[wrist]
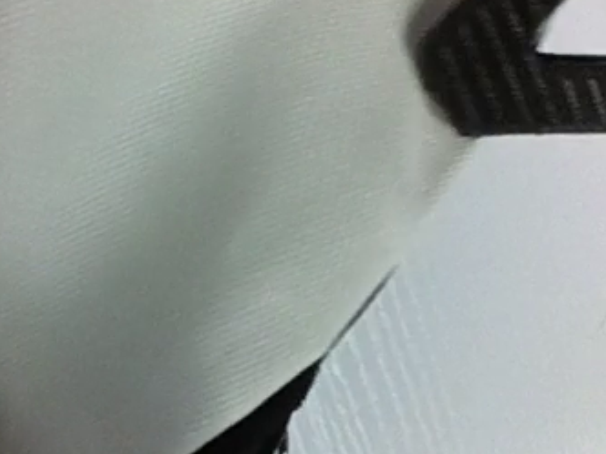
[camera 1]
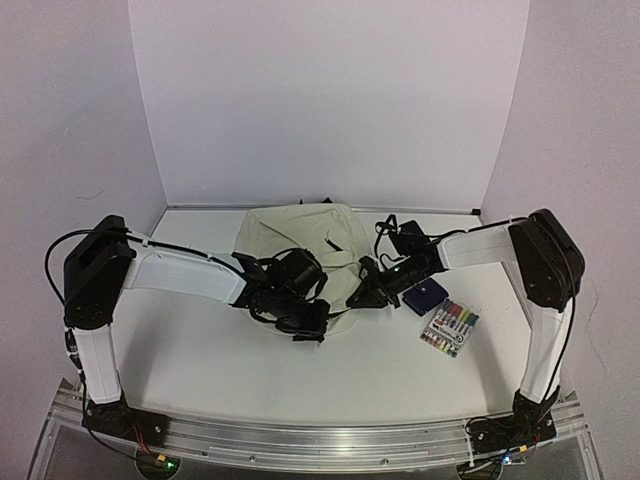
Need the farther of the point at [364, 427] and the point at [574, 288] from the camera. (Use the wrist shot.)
the point at [574, 288]

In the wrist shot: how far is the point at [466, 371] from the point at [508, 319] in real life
2.3 cm

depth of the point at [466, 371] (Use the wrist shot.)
18.2 cm

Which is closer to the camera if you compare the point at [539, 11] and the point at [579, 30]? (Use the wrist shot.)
the point at [539, 11]

